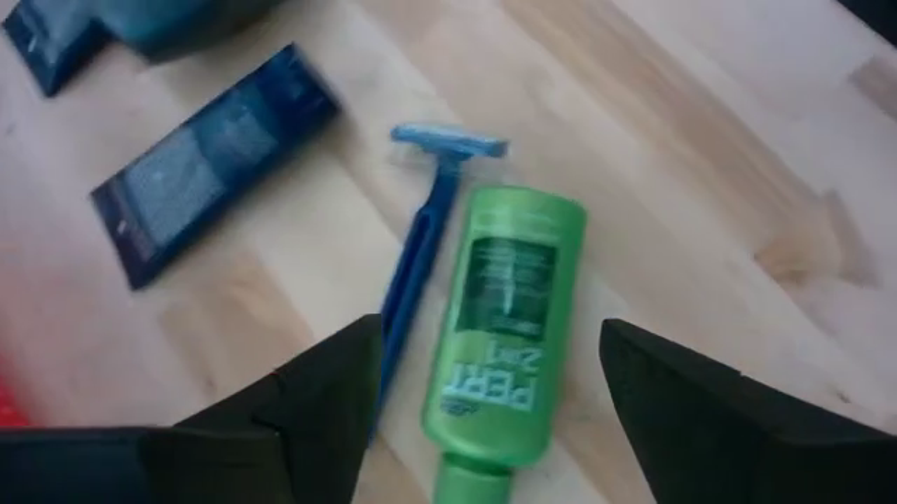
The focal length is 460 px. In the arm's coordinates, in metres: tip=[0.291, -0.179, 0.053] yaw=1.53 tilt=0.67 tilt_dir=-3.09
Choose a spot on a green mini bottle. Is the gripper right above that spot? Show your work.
Green mini bottle: pixel (503, 329)
Going straight down, the gripper lands at: (493, 346)
Offset right in the picture ≈ 0.003 m
Offset up in the picture ≈ 0.005 m
Picture right, in the arm's axes = (cos(yaw), sin(yaw)) = (cos(1.53), sin(1.53)) = (0.041, 0.999)
Picture up, in the arm's axes = (-sin(yaw), cos(yaw)) = (-0.999, 0.041)
Move = offset right × picture right + offset up × picture up = 0.003 × (0.041, 0.999) + 0.005 × (-0.999, 0.041) = (-0.005, 0.003) m
New position = tip + move = (0.291, -0.179) + (-0.005, 0.003) = (0.286, -0.176) m
Length of the move = √((-0.005)² + 0.003²) = 0.006 m
Lined up (within 0.02 m)? 0.006 < 0.02, so yes
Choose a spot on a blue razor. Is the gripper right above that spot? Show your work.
Blue razor: pixel (422, 252)
Going straight down, the gripper lands at: (493, 346)
Offset right in the picture ≈ -0.023 m
Offset up in the picture ≈ 0.035 m
Picture right, in the arm's axes = (cos(yaw), sin(yaw)) = (cos(1.53), sin(1.53)) = (0.041, 0.999)
Picture up, in the arm's axes = (-sin(yaw), cos(yaw)) = (-0.999, 0.041)
Move = offset right × picture right + offset up × picture up = -0.023 × (0.041, 0.999) + 0.035 × (-0.999, 0.041) = (-0.036, -0.022) m
New position = tip + move = (0.291, -0.179) + (-0.036, -0.022) = (0.255, -0.201) m
Length of the move = √((-0.036)² + (-0.022)²) = 0.042 m
Lined up (within 0.02 m)? 0.042 ≥ 0.02, so no
